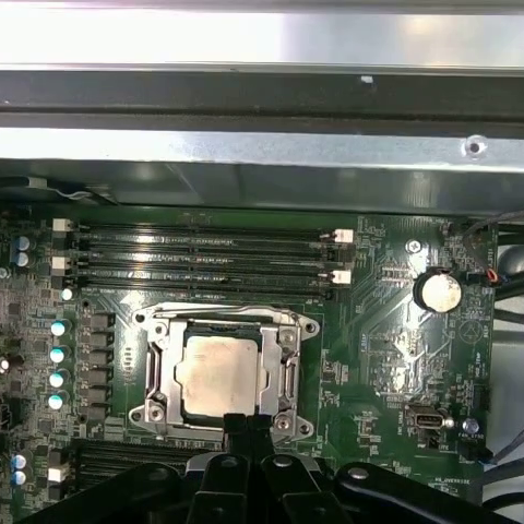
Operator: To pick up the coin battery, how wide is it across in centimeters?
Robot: Probably around 2.5 cm.
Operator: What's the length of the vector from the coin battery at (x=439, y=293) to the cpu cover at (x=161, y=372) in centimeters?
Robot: Roughly 15.3 cm in a straight line.
